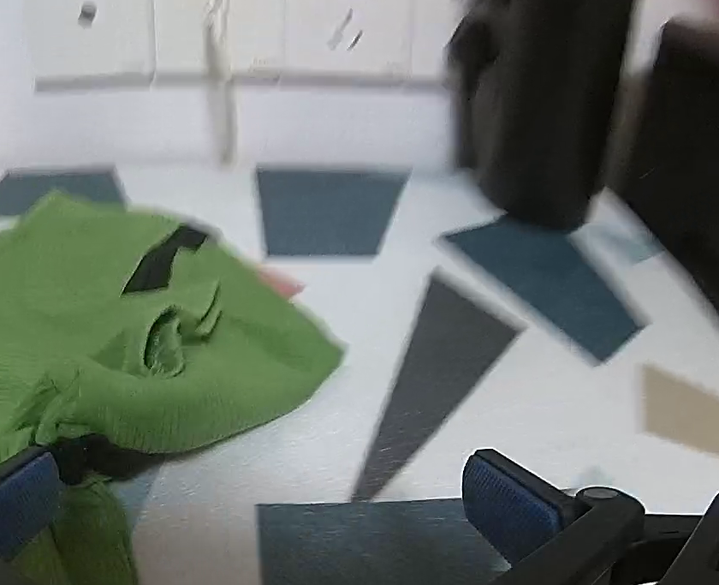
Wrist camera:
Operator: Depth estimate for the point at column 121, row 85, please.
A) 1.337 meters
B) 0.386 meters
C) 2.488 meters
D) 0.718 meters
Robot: B
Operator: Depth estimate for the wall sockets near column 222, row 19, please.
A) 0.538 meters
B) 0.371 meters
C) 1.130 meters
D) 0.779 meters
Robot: B
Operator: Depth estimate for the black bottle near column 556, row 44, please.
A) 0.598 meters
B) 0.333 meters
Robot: B
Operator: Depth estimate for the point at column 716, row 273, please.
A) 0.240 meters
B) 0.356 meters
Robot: B
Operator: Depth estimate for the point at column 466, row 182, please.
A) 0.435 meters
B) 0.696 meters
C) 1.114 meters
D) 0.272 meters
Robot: A
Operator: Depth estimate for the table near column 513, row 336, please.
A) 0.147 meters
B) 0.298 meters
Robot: B
